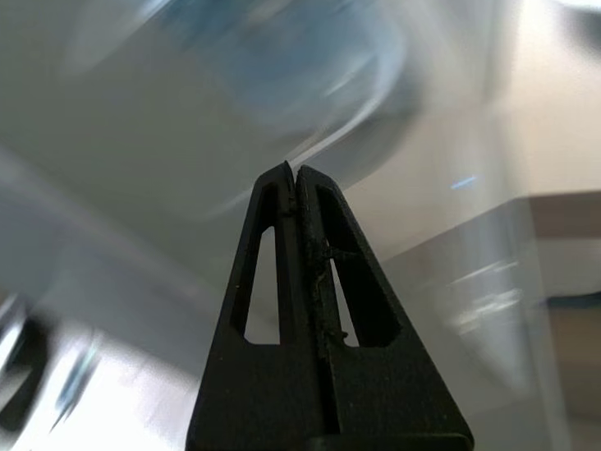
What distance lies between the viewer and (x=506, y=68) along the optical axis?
581mm

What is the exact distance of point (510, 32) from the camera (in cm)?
59.2

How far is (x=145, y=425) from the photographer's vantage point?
75.32 inches

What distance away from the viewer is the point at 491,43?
0.55 metres

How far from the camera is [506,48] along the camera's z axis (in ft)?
1.91

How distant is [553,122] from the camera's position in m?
0.52

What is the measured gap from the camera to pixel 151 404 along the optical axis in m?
1.96

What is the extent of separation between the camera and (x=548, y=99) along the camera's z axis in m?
0.54

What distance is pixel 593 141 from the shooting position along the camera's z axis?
49.0cm
